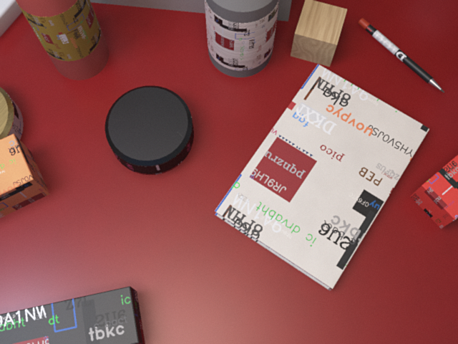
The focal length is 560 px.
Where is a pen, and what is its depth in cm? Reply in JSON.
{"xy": [398, 53], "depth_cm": 59.3}
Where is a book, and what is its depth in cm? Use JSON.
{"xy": [322, 175], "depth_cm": 54.1}
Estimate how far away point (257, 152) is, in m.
0.55
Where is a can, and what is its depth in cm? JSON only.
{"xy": [149, 130], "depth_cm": 53.6}
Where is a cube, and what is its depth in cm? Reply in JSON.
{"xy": [318, 32], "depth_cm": 56.0}
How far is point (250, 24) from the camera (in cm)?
50.0
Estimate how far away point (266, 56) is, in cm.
57.5
